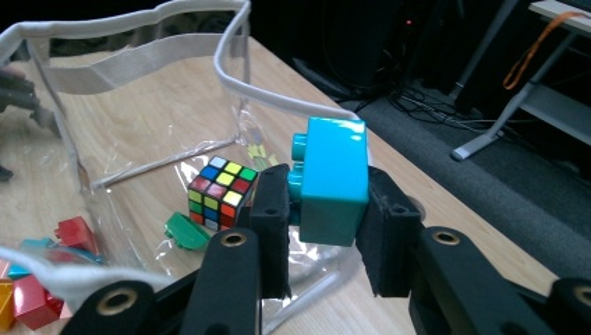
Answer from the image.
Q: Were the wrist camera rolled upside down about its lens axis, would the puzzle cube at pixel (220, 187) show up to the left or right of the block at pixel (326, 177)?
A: right
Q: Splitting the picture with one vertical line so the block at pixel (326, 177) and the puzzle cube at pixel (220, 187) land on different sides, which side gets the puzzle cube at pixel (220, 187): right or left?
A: left
